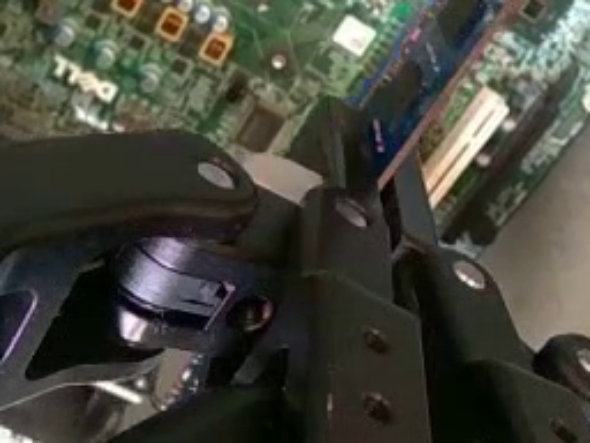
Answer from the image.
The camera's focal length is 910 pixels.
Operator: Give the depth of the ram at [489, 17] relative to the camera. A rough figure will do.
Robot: 135 millimeters
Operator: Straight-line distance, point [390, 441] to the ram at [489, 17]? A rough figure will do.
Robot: 77 millimeters
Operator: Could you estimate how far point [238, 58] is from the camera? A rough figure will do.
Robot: 354 millimeters
